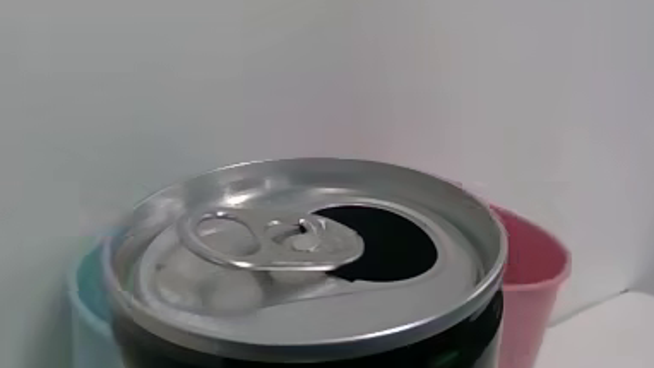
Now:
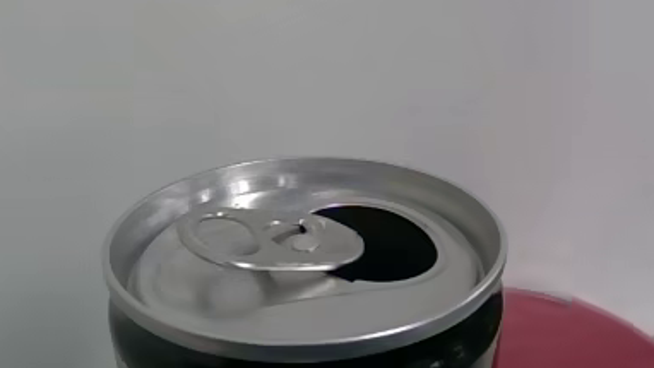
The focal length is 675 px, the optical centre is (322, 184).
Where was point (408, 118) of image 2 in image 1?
[308, 28]
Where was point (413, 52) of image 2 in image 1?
out of view
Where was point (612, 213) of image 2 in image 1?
[509, 151]
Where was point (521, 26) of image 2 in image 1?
out of view
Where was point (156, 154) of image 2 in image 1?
[133, 20]
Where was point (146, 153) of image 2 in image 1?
[127, 18]
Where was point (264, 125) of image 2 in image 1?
[203, 13]
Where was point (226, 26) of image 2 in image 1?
out of view
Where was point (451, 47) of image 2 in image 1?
out of view
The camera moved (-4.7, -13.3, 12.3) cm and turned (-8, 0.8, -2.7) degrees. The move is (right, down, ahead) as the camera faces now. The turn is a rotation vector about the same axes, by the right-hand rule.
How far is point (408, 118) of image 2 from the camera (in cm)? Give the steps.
Match in image 1: (308, 28)
Lens distortion: small
Corrected for the turn = (308, 28) rotated by (8, -0.8, 2.7) degrees = (308, -76)
Disparity in y = -76 − 118 = -194 px
Pixels from centre = -76 − 184 = -260 px
Depth = (focal length × move down − pixels from centre × move ahead) ÷ disparity = (675 × (-13.3) − (-260) × 12.3) ÷ (-194) = (-8977.5 − (-3198)) ÷ (-194) = -5779.5 ÷ (-194) = 29.8 cm
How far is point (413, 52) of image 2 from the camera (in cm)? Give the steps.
Match in image 1: out of view, so can't triangulate
Estimated depth ≈ 27.7 cm
